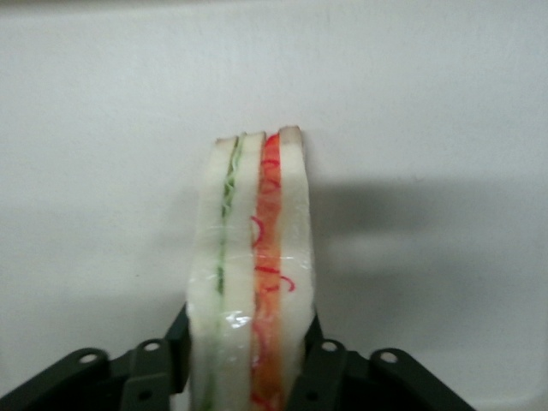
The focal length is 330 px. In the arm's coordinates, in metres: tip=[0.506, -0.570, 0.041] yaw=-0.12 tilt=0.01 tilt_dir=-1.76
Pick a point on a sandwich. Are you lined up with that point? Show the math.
Sandwich: at (253, 282)
Spot straight below the gripper: (251, 316)
Gap right in the picture ≈ 0.004 m
Gap up in the picture ≈ 0.029 m
Picture right, in the arm's axes = (cos(yaw), sin(yaw)) = (cos(-0.12), sin(-0.12)) = (0.993, -0.120)
Picture up, in the arm's axes = (-sin(yaw), cos(yaw)) = (0.120, 0.993)
Move = gap right × picture right + gap up × picture up = 0.004 × (0.993, -0.120) + 0.029 × (0.120, 0.993) = (0.007, 0.028) m
Goal = tip + move = (0.506, -0.570) + (0.007, 0.028) = (0.513, -0.542) m
Length of the move = √(0.007² + 0.028²) = 0.029 m
Lined up (within 0.02 m)? 0.029 ≥ 0.02, so no
